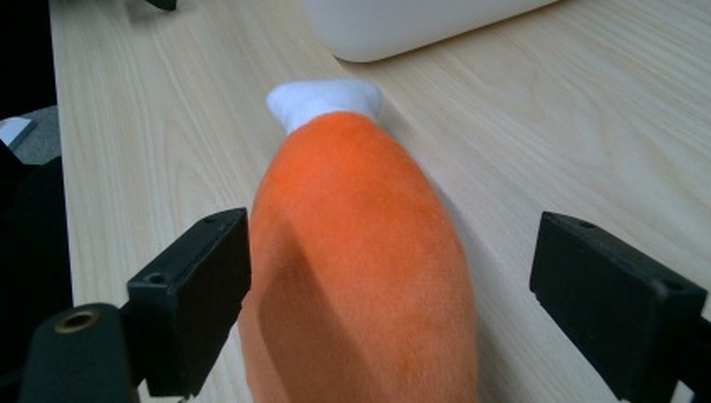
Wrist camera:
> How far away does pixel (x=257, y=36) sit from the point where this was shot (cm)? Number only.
25.0
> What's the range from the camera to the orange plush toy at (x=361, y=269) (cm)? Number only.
10.3
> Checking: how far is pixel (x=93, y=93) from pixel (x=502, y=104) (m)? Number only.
0.269
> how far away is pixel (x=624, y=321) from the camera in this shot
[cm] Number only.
6.5
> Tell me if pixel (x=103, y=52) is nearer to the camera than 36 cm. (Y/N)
Y
